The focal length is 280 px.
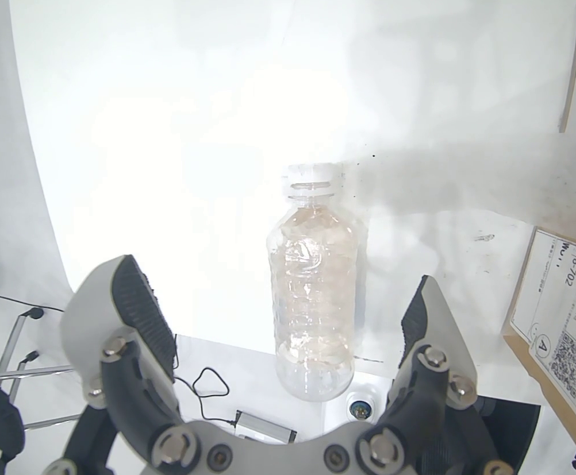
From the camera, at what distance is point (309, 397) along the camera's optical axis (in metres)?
0.21

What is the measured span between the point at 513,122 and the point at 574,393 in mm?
168

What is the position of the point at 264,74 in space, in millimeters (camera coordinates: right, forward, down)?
(-17, 208, -119)

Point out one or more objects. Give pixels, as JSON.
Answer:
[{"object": "clear bottle", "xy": [315, 297]}]

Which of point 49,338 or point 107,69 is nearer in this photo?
point 107,69

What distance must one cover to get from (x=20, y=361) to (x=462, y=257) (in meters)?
2.20

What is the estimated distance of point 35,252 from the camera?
4.026ft

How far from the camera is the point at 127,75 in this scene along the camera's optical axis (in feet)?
0.76

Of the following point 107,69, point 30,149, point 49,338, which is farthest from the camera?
point 49,338

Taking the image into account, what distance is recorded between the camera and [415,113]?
0.19 metres

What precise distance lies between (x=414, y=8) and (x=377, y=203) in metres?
0.12

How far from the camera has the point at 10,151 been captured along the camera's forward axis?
1.10 metres

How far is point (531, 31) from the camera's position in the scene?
6.39 inches

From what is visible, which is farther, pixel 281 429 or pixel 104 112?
pixel 281 429

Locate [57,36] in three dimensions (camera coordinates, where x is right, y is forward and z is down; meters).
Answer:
(-0.205, 0.237, -0.181)

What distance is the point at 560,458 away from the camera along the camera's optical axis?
0.53 meters

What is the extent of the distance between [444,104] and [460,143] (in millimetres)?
28

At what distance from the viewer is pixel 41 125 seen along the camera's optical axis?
269 mm
